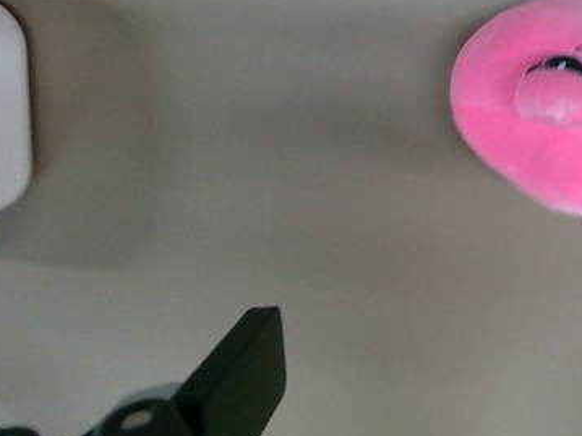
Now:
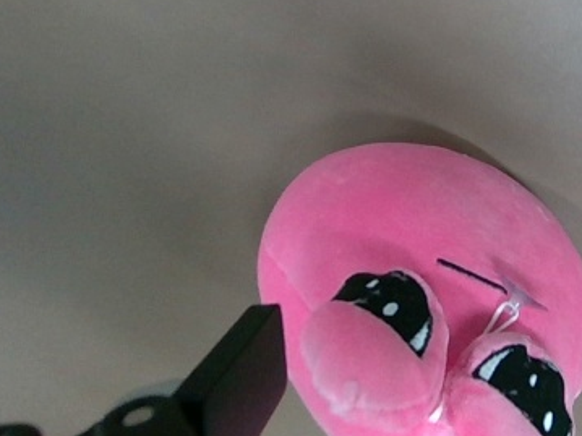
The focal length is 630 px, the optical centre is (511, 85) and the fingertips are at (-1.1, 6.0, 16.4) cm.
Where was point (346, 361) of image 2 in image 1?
[552, 90]
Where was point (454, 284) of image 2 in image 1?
out of view
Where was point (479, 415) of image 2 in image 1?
out of view
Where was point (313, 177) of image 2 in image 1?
[470, 47]
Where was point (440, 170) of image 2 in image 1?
[550, 5]
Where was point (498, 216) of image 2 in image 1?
out of view
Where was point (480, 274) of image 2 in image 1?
out of view
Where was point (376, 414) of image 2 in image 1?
out of view
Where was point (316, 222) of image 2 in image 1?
[488, 64]
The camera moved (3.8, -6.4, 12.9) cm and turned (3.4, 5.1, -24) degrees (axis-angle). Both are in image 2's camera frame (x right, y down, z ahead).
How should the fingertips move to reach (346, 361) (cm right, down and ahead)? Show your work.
Match in image 1: (552, 90)
Lens distortion: small
Without the rotation = (552, 90) rotated by (-3.4, -5.1, 24) degrees = (484, 131)
Shift in y = 131 - 361 = -230 px
Pixels from centre = 131 - 85 = 46 px
Depth = (focal length * move down - pixels from centre * move ahead) / shift = (630 * (-6.4) - 46 * 12.9) / (-230) = (-4032 - 593.4) / (-230) = -4625.4 / (-230) = 20.1 cm
Right of the camera = (x - centre x) * depth / focal length = (346 - 511) * 20.1 / 630 = -5.3 cm
Down from the camera = (y - centre y) * depth / focal length = (361 - 85) * 20.1 / 630 = 8.8 cm
Offset = (right, down, depth) - fingertips = (-5.3, 8.8, 20.1) - (-1.1, 6.0, 16.4) = (-4.2, 2.8, 3.7) cm
Between the fingers? no
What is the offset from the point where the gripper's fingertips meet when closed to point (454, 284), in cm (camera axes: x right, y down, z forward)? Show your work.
Match in image 1: out of view, so can't triangulate
Depth by eye ≈ 26.0 cm
Right of the camera = (x - centre x) * depth / focal length = (454 - 511) * 26.0 / 630 = -2.4 cm
Down from the camera = (y - centre y) * depth / focal length = (284 - 85) * 26.0 / 630 = 8.2 cm
Offset = (right, down, depth) - fingertips = (-2.4, 8.2, 26.0) - (-1.1, 6.0, 16.4) = (-1.3, 2.2, 9.6) cm
Between the fingers? no
